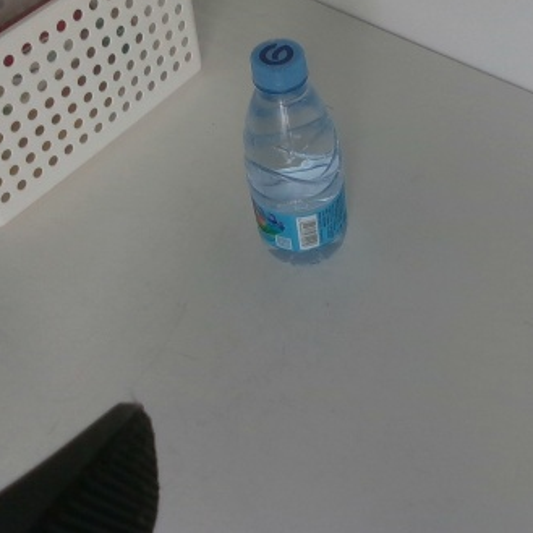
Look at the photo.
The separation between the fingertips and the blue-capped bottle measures 34 cm.
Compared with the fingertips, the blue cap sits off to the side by 4 cm left.
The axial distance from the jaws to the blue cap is 33 cm.
